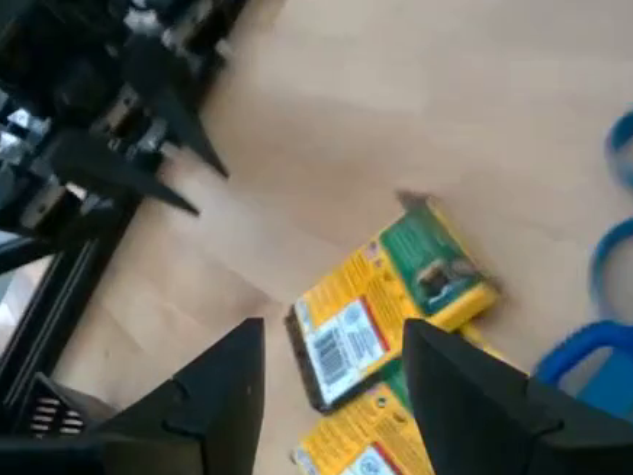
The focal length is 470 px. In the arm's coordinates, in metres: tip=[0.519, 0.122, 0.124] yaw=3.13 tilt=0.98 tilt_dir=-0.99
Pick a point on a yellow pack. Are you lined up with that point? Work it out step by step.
Yellow pack: at (411, 276)
Where the gripper would land if lowered straight down: (516, 395)
Error right in the image ≈ -0.034 m
Error up in the image ≈ 0.058 m
Image right, in the arm's axes = (cos(yaw), sin(yaw)) = (cos(3.13), sin(3.13)) = (-1.000, 0.012)
Image up, in the arm's axes = (-sin(yaw), cos(yaw)) = (-0.012, -1.000)
Move = error right * image right + error up * image up = -0.034 * (-1.000, 0.012) + 0.058 * (-0.012, -1.000) = (0.033, -0.058) m
Goal = tip + move = (0.519, 0.122) + (0.033, -0.058) = (0.552, 0.064) m
Length of the move = sqrt(0.033^2 + (-0.058)^2) = 0.067 m
Lined up (within 0.02 m)? 0.067 >= 0.02, so no
